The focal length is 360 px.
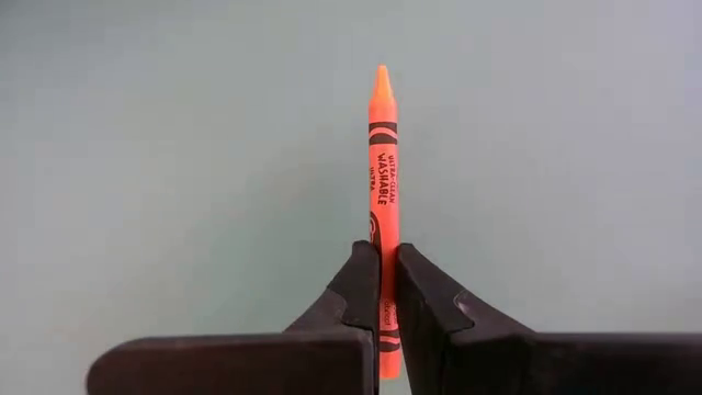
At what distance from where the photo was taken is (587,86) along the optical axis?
6.10 inches

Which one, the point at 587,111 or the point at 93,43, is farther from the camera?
the point at 587,111

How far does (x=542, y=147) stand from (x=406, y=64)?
2.70 inches

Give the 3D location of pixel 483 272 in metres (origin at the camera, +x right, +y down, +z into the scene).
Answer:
(0.054, 0.030, 0.147)

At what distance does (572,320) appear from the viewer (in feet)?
0.508

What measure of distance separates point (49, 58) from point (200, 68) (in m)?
0.049

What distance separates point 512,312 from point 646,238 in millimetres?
73

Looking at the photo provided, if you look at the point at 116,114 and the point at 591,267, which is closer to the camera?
the point at 116,114

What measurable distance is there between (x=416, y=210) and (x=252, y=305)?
0.073 m

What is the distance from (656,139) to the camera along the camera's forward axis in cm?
16.1

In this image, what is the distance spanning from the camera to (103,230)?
0.405 ft

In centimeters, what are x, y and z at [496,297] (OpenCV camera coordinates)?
(6.0, 4.1, 14.9)

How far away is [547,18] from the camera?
0.497ft

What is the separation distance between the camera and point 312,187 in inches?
5.34

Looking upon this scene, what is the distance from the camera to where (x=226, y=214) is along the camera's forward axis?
0.428 feet

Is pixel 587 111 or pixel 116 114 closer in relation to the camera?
pixel 116 114

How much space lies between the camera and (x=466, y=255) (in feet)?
0.480

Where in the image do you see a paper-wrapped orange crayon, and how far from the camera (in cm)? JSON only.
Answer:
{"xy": [382, 165], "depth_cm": 10.0}
